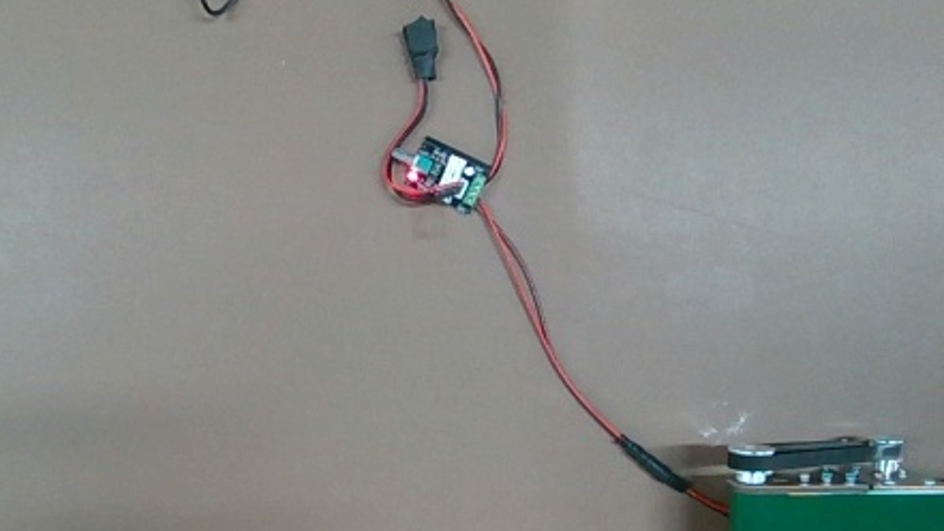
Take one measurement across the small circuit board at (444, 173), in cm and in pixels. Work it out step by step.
Physical size ≈ 5.0 cm
Endpoints: (414, 159), (481, 192)
Size in pixels = √((481 − 414)² + (192 − 159)²) = 75 px
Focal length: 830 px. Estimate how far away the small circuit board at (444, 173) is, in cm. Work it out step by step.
Depth = focal length × physical size / size in pixels = 830 × 5.0 / 75 = 55.3 cm
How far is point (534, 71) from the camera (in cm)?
55.1
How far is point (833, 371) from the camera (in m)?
0.57
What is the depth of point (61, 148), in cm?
56.6
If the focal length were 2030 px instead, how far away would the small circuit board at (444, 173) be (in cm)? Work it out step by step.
Depth = focal length × physical size / size in pixels = 2030 × 5.0 / 75 = 135.3 cm
